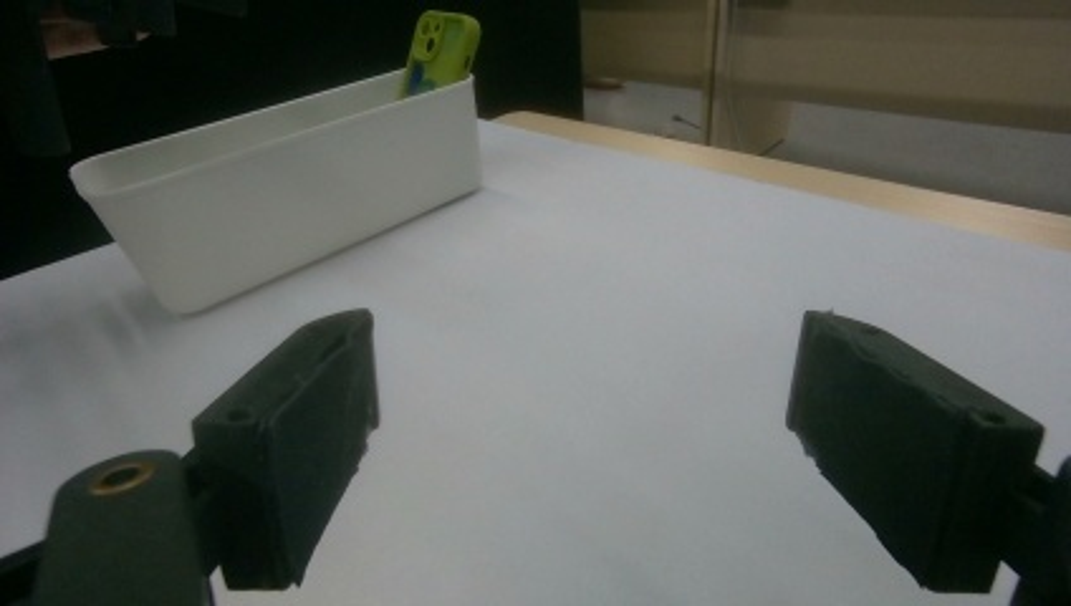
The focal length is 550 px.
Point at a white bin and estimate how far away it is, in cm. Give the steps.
Position in the image: (236, 198)
Endpoints: (118, 241), (476, 140)
Size in pixels = sqrt((476 - 118)**2 + (241 - 140)**2) = 372 px
True size ~ 25.4 cm
Distance from the camera = focal length * true size / size in pixels = 550 * 25.4 / 372 = 37.6 cm
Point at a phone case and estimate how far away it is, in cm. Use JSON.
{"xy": [448, 31], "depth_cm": 44.1}
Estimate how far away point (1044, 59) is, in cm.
120.4
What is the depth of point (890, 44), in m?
1.38
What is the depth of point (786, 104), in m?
2.14
